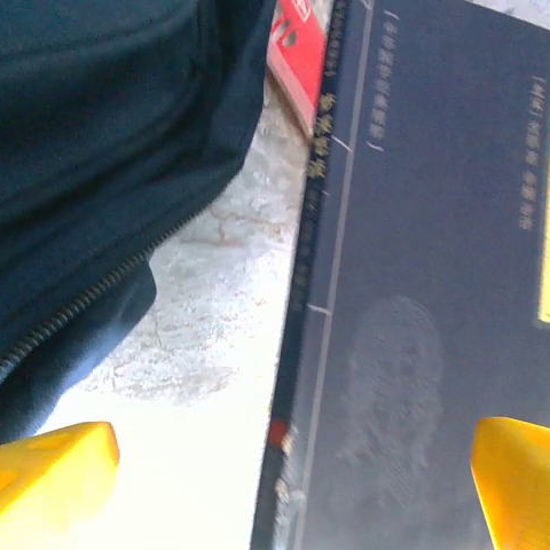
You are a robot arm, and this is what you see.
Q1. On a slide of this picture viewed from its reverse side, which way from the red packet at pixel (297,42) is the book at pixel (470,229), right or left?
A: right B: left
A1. B: left

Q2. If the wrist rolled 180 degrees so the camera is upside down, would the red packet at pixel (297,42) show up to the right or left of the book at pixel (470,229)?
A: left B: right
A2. B: right

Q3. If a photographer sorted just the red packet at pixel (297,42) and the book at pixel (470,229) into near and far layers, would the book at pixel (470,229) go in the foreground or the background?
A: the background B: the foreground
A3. B: the foreground

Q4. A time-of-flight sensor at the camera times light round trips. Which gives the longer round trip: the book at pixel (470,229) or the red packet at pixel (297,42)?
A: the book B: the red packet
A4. B: the red packet

